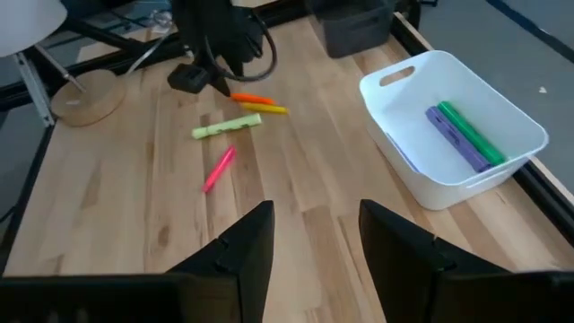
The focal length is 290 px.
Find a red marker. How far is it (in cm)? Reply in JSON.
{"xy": [226, 160], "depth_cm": 46.3}
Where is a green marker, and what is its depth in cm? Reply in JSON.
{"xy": [249, 120], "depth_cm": 49.3}
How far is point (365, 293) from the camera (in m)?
0.33
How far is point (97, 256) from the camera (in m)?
0.41
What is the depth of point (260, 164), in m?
0.45
